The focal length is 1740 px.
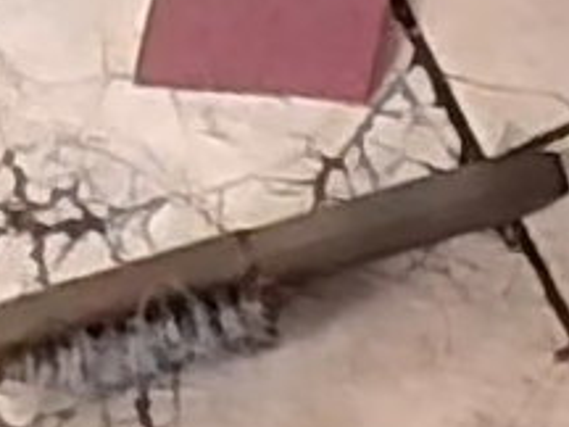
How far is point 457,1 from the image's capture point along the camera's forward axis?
2.401ft

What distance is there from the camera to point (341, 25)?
0.732 meters

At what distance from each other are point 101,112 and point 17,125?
36 mm

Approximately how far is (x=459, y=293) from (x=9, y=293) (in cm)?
18.2

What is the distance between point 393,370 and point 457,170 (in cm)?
8.2

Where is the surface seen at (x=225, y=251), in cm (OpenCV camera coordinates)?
(-2.3, 1.5, 67.0)

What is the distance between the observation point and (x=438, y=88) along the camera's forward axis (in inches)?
28.32

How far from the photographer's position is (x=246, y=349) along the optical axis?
672 mm

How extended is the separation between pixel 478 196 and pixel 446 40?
0.081 meters

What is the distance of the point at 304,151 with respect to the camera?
0.714m

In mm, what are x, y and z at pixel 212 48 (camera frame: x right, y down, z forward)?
(-31, -70, 738)

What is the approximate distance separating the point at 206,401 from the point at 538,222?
0.149m

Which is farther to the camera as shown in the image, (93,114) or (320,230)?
(93,114)

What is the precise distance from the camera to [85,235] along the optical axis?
2.338 ft

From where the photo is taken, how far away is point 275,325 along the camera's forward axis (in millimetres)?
672

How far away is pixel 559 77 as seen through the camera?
71.7cm

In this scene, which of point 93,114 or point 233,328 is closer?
point 233,328

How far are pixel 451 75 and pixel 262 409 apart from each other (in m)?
0.160

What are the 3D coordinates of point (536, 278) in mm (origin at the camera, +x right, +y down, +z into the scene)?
(100, 26, 686)

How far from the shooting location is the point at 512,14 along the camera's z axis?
2.386 feet
